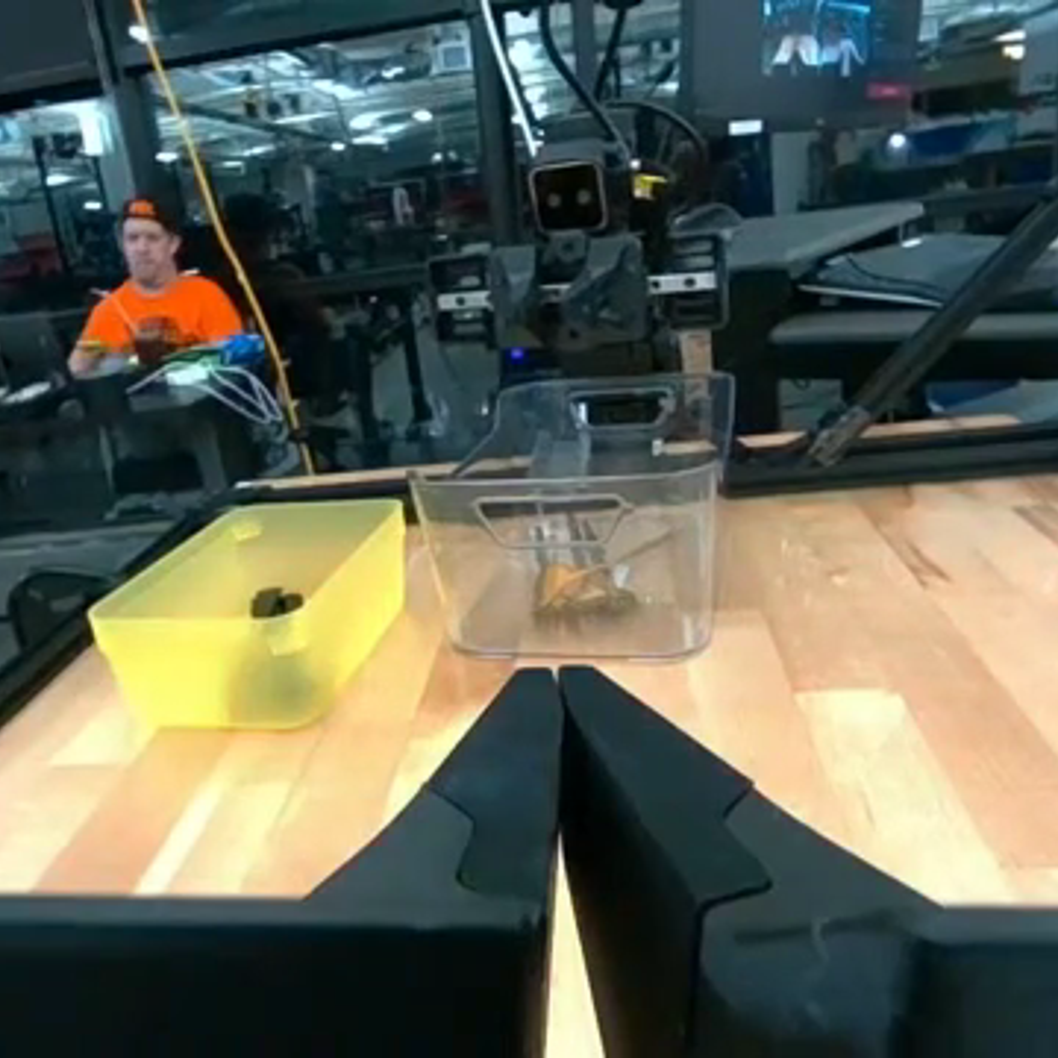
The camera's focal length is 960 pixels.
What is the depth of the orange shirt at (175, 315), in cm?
270.4
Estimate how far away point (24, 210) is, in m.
3.46
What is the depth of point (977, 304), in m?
0.67
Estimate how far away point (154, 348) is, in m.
2.50
